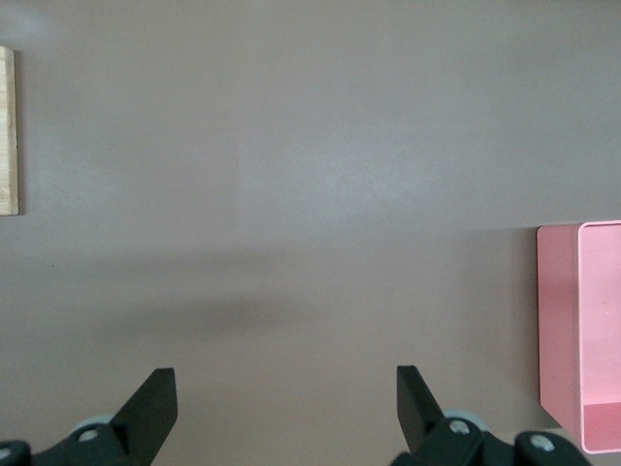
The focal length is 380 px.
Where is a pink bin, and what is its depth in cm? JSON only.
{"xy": [578, 256], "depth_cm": 50.0}
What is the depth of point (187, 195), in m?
0.561
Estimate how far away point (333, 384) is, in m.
0.591
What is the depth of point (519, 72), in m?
0.575
